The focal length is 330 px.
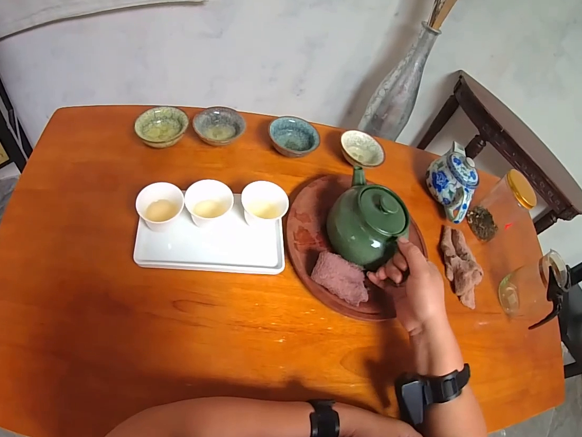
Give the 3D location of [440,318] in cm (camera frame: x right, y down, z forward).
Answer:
(18.3, 11.0, 34.7)

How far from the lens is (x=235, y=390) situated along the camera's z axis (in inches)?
13.94

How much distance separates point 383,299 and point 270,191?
0.225m

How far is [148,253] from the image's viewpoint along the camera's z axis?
396 mm

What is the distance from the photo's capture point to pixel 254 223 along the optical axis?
17.82 inches

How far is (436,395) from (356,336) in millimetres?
144

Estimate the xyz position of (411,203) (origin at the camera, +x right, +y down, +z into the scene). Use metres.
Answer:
(0.232, -0.034, 0.594)

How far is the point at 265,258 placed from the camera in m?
0.442

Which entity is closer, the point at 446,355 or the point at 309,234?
the point at 446,355

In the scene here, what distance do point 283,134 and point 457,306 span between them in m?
0.429

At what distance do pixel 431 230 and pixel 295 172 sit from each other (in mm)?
270

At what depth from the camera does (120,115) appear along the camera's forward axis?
0.532m

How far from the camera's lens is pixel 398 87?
1158 millimetres

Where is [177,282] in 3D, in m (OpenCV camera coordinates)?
(-0.148, 0.083, 0.403)

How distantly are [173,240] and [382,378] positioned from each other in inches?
13.84

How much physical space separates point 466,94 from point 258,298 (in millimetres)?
1088

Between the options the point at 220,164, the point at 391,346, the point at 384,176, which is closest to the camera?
the point at 391,346

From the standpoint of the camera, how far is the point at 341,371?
39.8 centimetres

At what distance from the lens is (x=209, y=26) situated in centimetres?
97.9

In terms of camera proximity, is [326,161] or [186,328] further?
[326,161]

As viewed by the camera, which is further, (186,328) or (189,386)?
(186,328)

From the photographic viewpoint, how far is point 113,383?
312 millimetres

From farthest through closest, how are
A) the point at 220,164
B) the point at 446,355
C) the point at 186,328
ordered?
the point at 220,164 → the point at 186,328 → the point at 446,355
